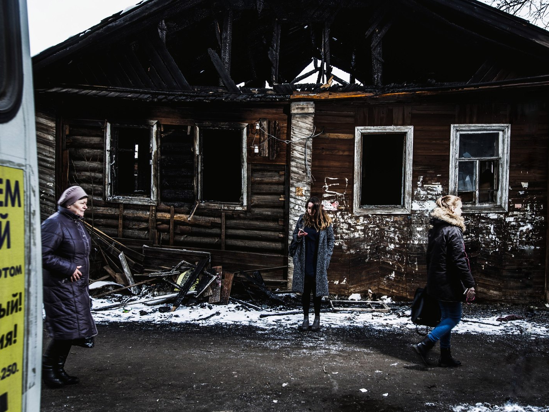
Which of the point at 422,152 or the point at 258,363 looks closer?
the point at 258,363

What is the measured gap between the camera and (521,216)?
7567 millimetres

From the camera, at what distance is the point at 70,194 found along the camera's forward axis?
3.83 meters

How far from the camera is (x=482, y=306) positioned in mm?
7443

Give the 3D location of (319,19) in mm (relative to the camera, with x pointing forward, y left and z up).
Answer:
(7916, -862, 3597)

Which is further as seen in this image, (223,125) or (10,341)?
(223,125)

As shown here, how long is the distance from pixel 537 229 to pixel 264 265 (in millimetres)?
5064

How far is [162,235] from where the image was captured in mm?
8381

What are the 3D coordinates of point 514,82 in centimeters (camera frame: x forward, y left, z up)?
(716, -415, 213)

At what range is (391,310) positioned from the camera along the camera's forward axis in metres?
7.12

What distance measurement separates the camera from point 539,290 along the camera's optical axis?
7.56 m

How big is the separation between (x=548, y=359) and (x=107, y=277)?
7220mm

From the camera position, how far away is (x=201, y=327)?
20.0ft

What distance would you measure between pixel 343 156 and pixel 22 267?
6.69m

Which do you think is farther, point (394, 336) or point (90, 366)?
point (394, 336)

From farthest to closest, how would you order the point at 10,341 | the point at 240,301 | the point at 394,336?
the point at 240,301, the point at 394,336, the point at 10,341

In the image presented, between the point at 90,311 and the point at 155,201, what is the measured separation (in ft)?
15.2

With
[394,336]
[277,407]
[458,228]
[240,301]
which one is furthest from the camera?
[240,301]

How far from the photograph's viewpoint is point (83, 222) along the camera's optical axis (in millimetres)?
8280

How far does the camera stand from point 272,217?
318 inches

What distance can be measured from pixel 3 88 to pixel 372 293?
23.4ft

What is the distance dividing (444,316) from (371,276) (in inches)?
129

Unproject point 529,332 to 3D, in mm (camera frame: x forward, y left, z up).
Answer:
(6004, -3695, -1834)
